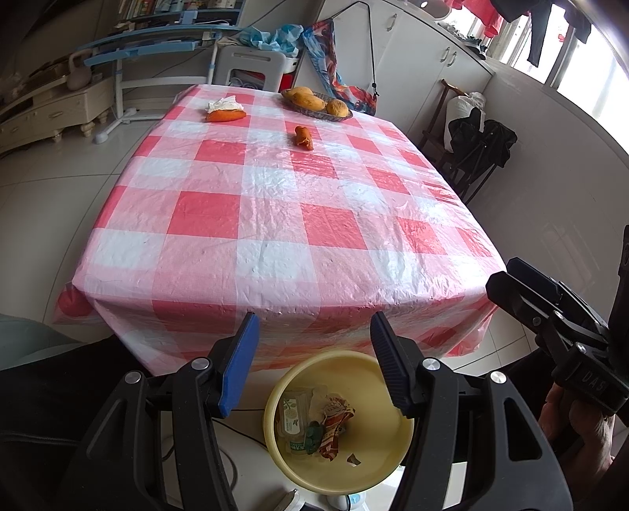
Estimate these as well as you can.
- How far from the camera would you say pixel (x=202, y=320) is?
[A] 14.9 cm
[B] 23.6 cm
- [A] 14.9 cm
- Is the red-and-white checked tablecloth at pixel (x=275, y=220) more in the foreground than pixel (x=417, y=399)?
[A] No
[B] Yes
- [A] No
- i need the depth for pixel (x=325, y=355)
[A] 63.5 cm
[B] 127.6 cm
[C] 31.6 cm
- [C] 31.6 cm
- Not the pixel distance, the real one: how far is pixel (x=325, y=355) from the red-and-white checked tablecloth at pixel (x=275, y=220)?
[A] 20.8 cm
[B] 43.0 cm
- [A] 20.8 cm
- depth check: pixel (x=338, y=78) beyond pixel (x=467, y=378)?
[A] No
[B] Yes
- [B] Yes
